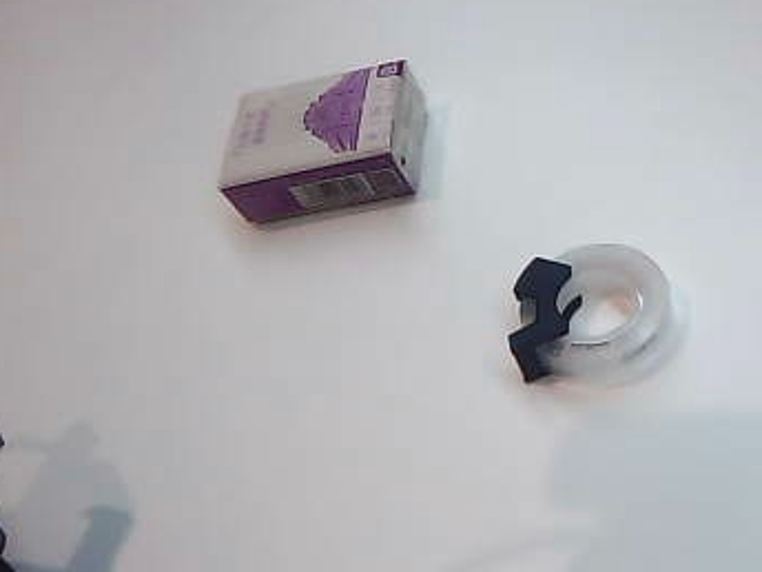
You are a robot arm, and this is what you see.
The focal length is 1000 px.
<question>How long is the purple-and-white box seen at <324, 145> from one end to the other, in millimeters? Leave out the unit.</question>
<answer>82</answer>
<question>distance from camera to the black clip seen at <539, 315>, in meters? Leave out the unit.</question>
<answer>0.323</answer>
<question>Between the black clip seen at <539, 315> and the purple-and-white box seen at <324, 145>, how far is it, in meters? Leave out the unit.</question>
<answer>0.127</answer>
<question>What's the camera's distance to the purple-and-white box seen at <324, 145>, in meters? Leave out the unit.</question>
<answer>0.390</answer>
